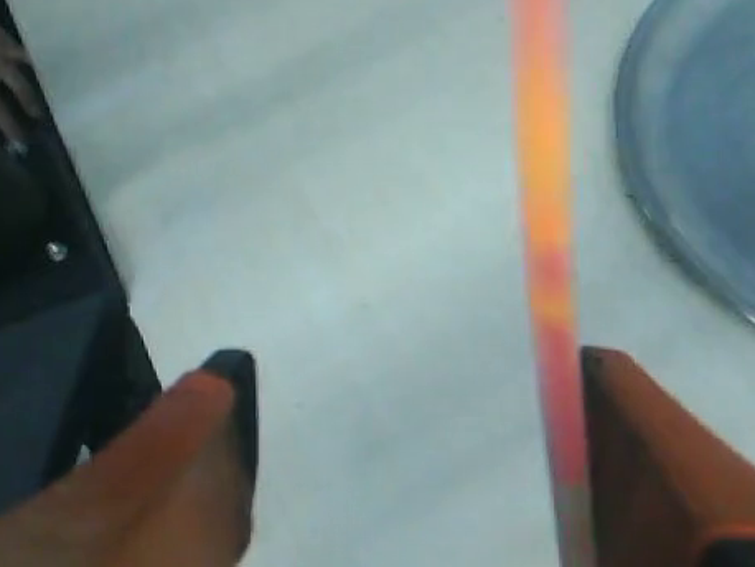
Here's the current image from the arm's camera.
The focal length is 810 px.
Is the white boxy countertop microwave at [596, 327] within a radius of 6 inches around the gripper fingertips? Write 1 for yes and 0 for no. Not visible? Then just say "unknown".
unknown
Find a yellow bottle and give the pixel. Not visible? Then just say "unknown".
unknown
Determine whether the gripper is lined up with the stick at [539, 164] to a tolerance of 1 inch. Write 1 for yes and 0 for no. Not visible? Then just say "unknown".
0
